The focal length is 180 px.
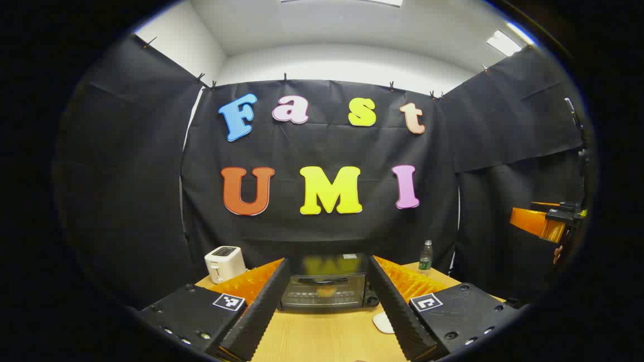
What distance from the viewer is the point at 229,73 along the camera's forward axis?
1.156 m

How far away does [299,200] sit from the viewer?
91.5cm

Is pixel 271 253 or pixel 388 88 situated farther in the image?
pixel 388 88

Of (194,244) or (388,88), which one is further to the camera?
(388,88)

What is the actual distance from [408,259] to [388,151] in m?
0.744

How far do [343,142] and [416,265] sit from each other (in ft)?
2.883

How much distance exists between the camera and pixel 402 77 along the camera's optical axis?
3.837 ft

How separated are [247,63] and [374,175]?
1.552 meters

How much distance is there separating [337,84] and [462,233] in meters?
1.355

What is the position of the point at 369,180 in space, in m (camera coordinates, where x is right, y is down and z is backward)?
(0.260, -0.002, -0.944)

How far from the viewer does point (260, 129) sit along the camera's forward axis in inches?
37.89

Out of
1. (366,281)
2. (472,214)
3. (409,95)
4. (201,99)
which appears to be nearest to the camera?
(366,281)

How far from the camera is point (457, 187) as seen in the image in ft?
2.959

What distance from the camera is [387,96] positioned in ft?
3.374

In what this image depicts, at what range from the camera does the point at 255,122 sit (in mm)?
962

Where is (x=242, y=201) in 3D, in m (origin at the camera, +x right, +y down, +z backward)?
(-0.422, 0.120, -0.869)

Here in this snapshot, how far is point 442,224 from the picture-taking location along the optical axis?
890 millimetres
